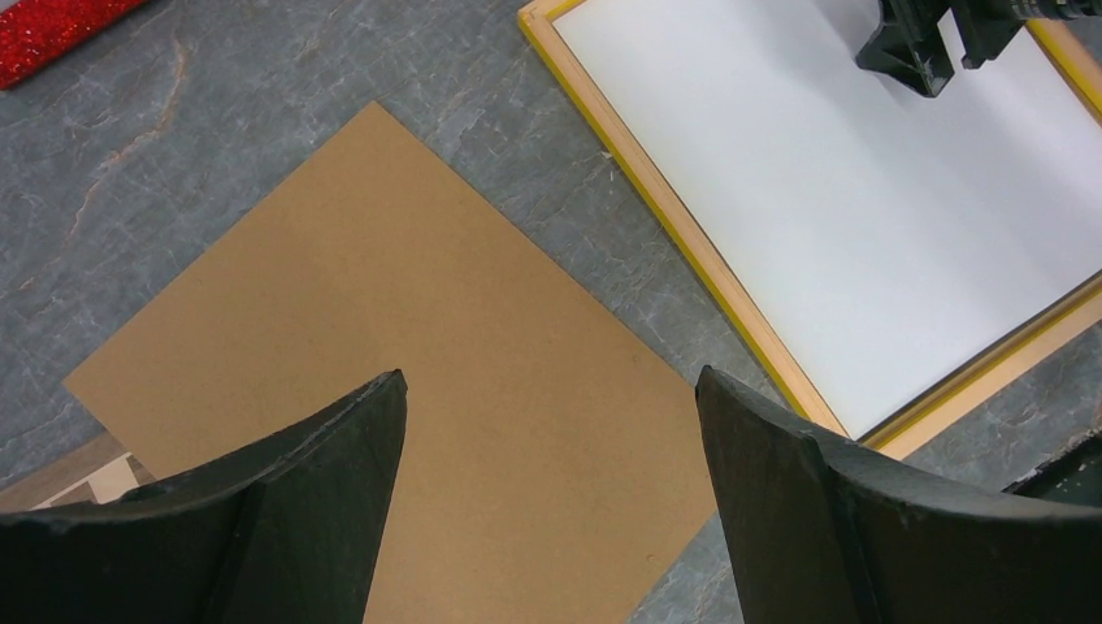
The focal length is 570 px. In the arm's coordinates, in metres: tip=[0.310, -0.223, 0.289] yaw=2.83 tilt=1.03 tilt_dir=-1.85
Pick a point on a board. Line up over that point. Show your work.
Board: pixel (889, 237)
Where the gripper would land: (572, 393)
Error right in the picture ≈ 0.242 m
Error up in the picture ≈ 0.118 m
Picture right, in the arm's axes = (cos(yaw), sin(yaw)) = (cos(2.83), sin(2.83)) = (-0.952, 0.307)
Picture up, in the arm's axes = (-sin(yaw), cos(yaw)) = (-0.307, -0.952)
Move = error right * picture right + error up * picture up = 0.242 * (-0.952, 0.307) + 0.118 * (-0.307, -0.952) = (-0.267, -0.038) m
Target = tip + move = (0.310, -0.223) + (-0.267, -0.038) = (0.043, -0.261) m
Length of the move = sqrt((-0.267)^2 + (-0.038)^2) = 0.270 m
Lined up before moving (within 0.02 m)? 0.270 >= 0.02, so no
